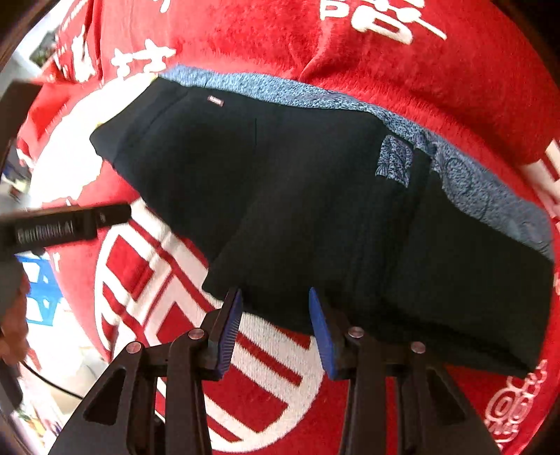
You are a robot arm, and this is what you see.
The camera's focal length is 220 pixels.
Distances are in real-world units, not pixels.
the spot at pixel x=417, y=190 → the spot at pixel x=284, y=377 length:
16.1 centimetres
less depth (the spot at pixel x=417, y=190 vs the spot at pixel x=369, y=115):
the spot at pixel x=417, y=190
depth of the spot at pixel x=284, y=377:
12.9 centimetres
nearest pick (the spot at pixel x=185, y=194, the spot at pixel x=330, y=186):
the spot at pixel x=330, y=186
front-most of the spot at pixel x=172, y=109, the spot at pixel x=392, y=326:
the spot at pixel x=392, y=326
